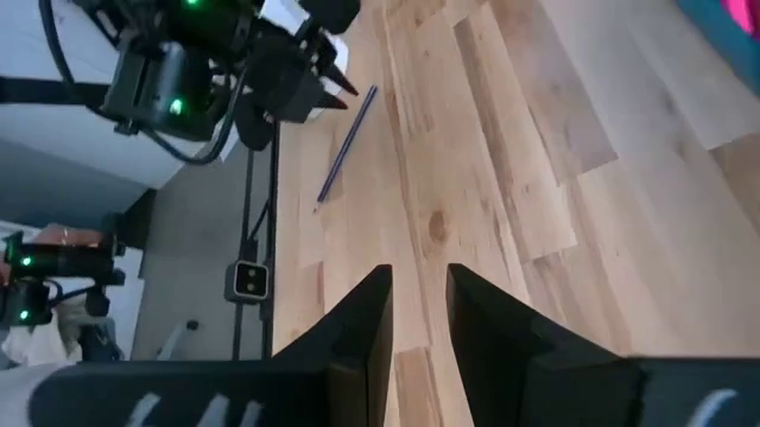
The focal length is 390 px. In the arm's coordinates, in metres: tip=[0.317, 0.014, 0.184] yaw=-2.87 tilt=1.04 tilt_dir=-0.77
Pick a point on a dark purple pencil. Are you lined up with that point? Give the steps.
Dark purple pencil: pixel (373, 89)
Going straight down, the gripper lands at: (608, 354)
Error right in the image ≈ -0.187 m
Error up in the image ≈ 0.332 m
Image right, in the arm's axes = (cos(yaw), sin(yaw)) = (cos(-2.87), sin(-2.87)) = (-0.963, -0.268)
Image up, in the arm's axes = (-sin(yaw), cos(yaw)) = (0.268, -0.963)
Move = error right × image right + error up × image up = -0.187 × (-0.963, -0.268) + 0.332 × (0.268, -0.963) = (0.269, -0.270) m
New position = tip + move = (0.317, 0.014) + (0.269, -0.270) = (0.586, -0.256) m
Distance to move = √(0.269² + (-0.270)²) = 0.381 m
Lined up (within 0.02 m)? 0.381 ≥ 0.02, so no
